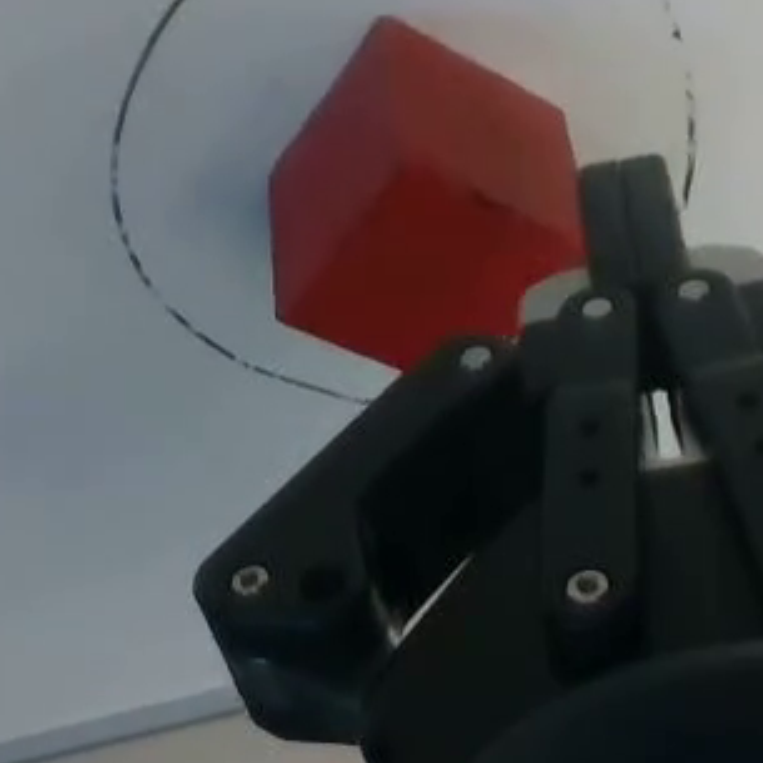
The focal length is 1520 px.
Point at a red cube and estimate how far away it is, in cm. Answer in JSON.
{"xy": [426, 188], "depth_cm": 29.9}
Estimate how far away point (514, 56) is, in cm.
33.3
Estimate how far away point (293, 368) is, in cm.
40.0
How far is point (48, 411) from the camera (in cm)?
40.2
